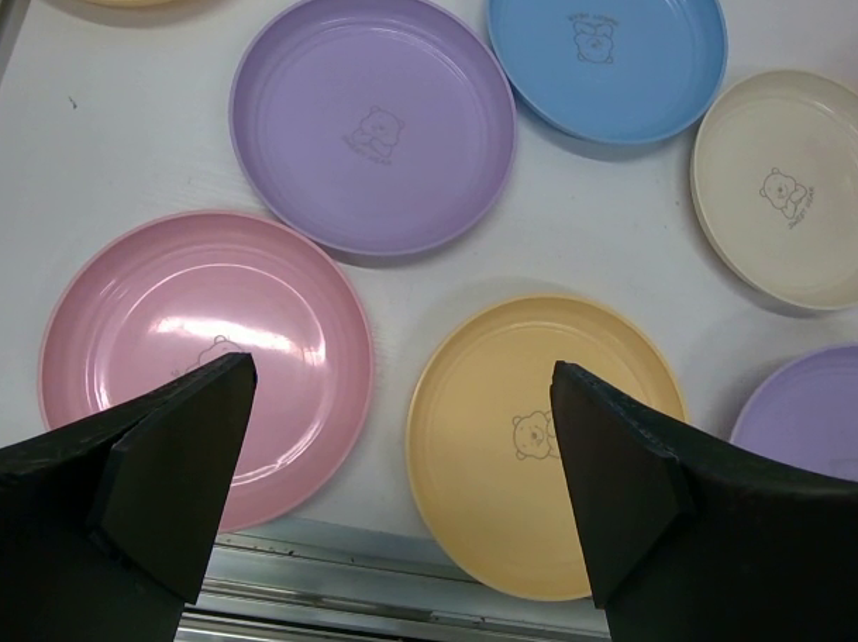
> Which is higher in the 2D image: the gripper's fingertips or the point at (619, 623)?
The gripper's fingertips
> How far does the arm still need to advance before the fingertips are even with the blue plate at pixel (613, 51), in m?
0.364 metres
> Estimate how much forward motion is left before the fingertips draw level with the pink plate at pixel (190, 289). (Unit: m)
0.156 metres
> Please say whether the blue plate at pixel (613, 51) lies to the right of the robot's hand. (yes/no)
Yes
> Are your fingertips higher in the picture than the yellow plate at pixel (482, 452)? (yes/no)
Yes
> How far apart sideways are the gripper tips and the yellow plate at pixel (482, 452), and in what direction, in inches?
1.9 inches to the right
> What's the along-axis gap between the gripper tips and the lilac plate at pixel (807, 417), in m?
0.124 metres
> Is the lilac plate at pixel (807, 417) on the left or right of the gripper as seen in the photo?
Right
